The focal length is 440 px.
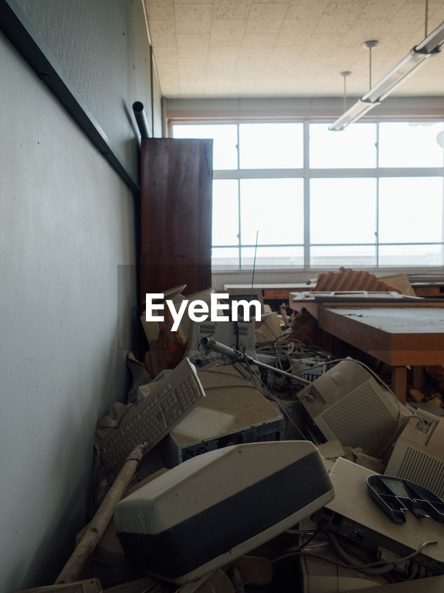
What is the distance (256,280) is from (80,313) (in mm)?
5338

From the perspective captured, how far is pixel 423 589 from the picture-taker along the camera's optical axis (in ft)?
2.98

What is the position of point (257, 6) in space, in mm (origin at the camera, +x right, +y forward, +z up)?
(329, 4212, 2708)

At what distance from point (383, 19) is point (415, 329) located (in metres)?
3.81

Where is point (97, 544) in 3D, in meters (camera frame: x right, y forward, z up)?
(-0.29, 1.00, -0.58)

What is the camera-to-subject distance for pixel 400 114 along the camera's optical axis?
6871mm

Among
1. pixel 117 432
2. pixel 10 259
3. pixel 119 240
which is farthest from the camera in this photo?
pixel 119 240

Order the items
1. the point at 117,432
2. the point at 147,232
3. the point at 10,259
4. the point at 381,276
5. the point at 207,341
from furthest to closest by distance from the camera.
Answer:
the point at 381,276 > the point at 147,232 > the point at 207,341 > the point at 117,432 > the point at 10,259

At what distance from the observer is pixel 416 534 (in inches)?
40.4

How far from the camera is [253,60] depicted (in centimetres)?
543

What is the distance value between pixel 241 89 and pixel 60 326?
19.5 feet

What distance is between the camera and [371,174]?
6.91 m

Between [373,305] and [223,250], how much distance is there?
3626 millimetres

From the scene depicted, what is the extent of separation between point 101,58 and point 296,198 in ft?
17.3

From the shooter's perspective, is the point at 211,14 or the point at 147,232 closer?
the point at 147,232

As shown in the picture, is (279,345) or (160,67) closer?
(279,345)

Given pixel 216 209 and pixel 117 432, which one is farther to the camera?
pixel 216 209

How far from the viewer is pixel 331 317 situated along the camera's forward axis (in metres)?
3.18

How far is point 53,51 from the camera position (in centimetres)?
116

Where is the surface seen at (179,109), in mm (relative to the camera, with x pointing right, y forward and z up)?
(-646, 6639, 2789)

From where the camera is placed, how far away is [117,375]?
2279mm

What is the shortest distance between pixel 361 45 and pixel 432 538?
5.40 m

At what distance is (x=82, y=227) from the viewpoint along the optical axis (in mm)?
1534
